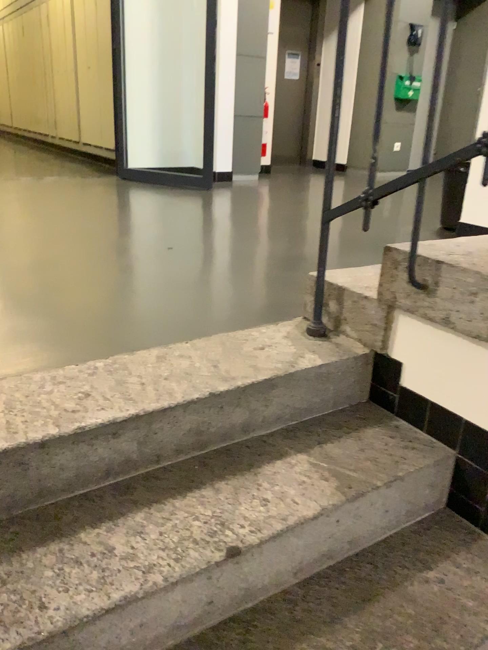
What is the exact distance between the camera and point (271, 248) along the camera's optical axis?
8.50 ft

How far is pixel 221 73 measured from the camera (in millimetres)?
4488

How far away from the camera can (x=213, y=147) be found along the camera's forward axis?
4789 millimetres

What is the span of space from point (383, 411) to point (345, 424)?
14cm

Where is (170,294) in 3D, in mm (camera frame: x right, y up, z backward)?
(-255, 82, -1896)

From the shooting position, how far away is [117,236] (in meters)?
2.71

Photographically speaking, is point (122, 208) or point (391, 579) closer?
point (391, 579)

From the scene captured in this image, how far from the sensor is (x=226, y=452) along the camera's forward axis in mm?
1301

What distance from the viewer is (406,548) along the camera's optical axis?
1.25 metres

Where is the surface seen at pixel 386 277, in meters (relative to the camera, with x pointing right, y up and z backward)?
(0.38, 0.11, -1.43)

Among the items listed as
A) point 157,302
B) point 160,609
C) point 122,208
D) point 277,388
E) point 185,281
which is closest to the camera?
point 160,609

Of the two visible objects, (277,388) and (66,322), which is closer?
(277,388)

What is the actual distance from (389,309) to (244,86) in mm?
3976

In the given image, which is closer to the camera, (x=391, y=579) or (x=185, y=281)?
(x=391, y=579)

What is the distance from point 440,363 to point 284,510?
0.54 meters

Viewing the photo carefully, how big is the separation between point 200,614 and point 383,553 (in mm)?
452

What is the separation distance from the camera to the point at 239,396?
131 centimetres

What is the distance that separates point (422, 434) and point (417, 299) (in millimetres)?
348

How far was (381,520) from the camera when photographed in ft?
4.12

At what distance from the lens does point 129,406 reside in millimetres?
1166

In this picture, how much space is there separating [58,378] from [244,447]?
1.55ft

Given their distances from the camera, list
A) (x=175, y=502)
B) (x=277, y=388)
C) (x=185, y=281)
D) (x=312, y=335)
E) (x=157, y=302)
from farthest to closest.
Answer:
(x=185, y=281), (x=157, y=302), (x=312, y=335), (x=277, y=388), (x=175, y=502)

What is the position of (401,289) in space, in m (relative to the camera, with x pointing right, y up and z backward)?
(0.41, 0.07, -1.39)
